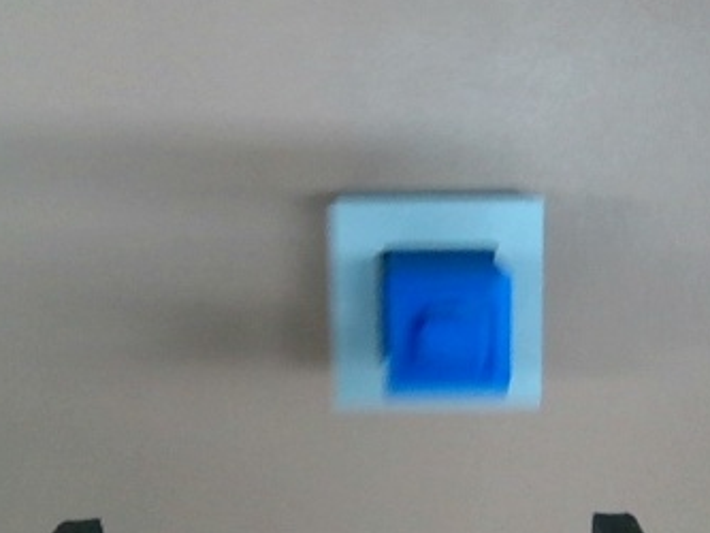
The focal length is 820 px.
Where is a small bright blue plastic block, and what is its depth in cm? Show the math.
Position in the image: (448, 299)
Edges: (384, 321), (510, 321)
Apparent span = 510 - 384 = 126 px
Real span ≈ 5.1 cm
Depth = focal length * real span / apparent span = 820 * 5.1 / 126 = 33.2 cm
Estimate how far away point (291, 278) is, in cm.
43.5
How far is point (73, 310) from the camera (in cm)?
43.4
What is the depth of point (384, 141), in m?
0.429
